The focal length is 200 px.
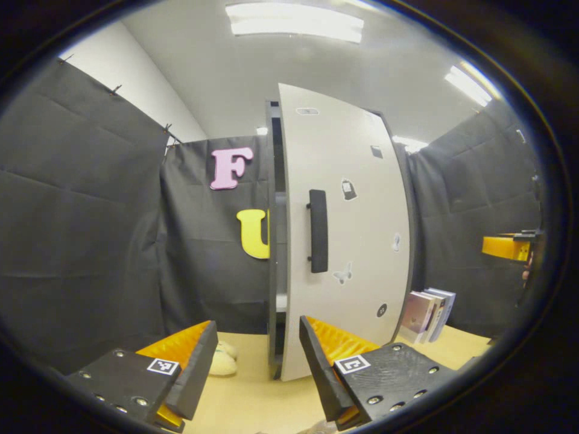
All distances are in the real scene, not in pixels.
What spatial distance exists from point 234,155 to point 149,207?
0.700 m

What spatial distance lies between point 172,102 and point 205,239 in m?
2.054

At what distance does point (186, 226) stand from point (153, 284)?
0.444 metres

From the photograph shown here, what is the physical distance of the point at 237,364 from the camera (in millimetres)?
500

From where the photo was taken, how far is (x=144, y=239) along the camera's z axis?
838 millimetres

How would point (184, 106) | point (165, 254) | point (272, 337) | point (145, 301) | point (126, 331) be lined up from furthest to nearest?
1. point (184, 106)
2. point (165, 254)
3. point (145, 301)
4. point (126, 331)
5. point (272, 337)

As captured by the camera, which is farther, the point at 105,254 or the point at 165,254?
the point at 165,254

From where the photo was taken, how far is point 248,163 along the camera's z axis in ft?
4.072

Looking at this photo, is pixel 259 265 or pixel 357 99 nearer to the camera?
pixel 259 265

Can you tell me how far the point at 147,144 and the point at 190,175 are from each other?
405 millimetres

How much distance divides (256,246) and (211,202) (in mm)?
416

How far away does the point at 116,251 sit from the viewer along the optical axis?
0.625m

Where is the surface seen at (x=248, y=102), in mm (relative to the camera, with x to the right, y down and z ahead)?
(-475, -1772, 2156)

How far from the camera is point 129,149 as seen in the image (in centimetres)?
76.2

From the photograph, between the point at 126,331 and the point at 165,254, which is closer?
the point at 126,331

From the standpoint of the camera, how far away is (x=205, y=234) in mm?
1022

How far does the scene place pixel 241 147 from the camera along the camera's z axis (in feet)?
4.206

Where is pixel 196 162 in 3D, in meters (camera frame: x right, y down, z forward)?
(-0.631, -0.442, 1.185)

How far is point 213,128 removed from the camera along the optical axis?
268.0 cm

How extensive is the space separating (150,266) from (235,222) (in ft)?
1.923

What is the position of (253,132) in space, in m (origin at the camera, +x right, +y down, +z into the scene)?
(-0.555, -1.625, 2.923)

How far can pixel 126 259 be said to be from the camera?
68.4cm

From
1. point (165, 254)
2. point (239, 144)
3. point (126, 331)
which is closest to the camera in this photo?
point (126, 331)
